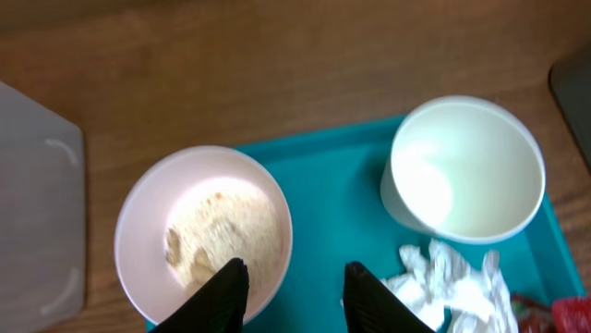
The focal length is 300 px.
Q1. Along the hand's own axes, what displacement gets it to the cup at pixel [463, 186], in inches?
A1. right: 4.7, down: 1.3 and forward: 4.5

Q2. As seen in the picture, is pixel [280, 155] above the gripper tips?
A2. yes

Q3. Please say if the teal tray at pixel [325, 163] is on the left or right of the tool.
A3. right

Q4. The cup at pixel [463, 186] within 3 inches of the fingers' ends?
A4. no

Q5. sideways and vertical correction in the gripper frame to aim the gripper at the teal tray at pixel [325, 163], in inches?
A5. right: 0.9 and down: 1.3

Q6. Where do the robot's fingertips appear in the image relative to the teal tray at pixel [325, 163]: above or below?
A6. below

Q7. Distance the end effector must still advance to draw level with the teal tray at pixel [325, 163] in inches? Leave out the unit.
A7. 6.0

